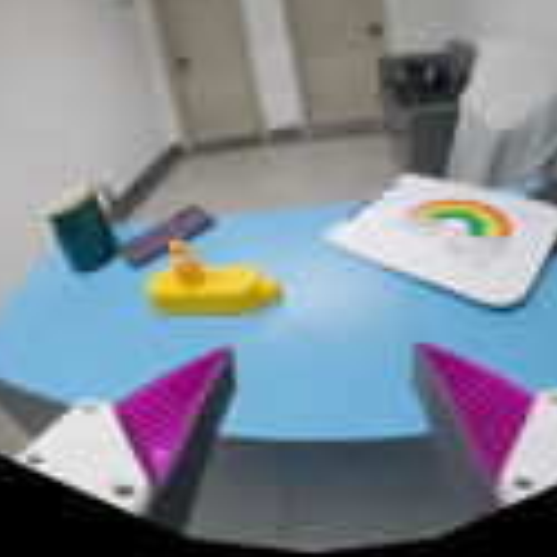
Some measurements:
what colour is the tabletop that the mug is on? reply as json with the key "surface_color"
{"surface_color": "blue"}

Which is farther from the spot the photo was taken from, the spot at pixel [274, 398] or the spot at pixel [470, 416]? Answer in a sentence.
Between the spot at pixel [470, 416] and the spot at pixel [274, 398], the one that lies farther from the camera is the spot at pixel [274, 398].

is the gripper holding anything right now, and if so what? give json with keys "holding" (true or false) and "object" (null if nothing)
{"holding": false, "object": null}

Of the desk @ [349, 327] and the spot @ [211, 278], which sits deeper in the scene? Answer in a sentence.
Between the desk @ [349, 327] and the spot @ [211, 278], the object deeper in the scene is the spot @ [211, 278].

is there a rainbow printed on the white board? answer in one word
yes

